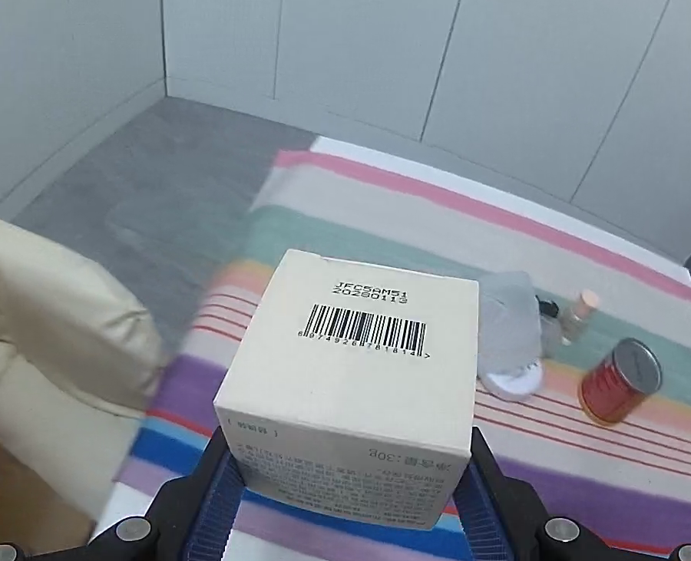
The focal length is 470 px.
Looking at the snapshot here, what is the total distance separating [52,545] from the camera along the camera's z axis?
0.204 m

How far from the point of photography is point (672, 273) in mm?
519

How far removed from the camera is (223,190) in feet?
3.876

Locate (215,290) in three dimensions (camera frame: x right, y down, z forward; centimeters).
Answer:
(-11.2, 0.8, 39.7)

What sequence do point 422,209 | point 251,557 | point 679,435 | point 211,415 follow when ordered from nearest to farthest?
point 251,557
point 211,415
point 679,435
point 422,209

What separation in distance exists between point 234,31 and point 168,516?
4.748 feet

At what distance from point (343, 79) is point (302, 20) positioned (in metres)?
0.210

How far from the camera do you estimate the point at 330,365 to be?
0.090 metres

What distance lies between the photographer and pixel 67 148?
1.145 metres

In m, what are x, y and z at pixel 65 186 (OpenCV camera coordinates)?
(-0.774, -0.277, 1.129)

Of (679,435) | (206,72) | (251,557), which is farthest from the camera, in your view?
(206,72)

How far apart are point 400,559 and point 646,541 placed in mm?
218

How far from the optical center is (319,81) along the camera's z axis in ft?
4.207

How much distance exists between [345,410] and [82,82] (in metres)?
1.372

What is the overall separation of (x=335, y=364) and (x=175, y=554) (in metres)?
0.047

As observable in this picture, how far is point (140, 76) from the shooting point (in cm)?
132.0

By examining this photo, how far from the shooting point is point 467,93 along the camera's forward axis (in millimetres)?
1148

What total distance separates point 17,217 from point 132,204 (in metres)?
0.341

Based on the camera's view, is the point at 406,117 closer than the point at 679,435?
No

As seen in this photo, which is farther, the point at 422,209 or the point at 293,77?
the point at 293,77

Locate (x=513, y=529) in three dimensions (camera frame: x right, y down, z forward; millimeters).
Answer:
(30, 44, 72)

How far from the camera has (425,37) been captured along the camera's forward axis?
42.71 inches

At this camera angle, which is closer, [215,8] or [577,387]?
[577,387]
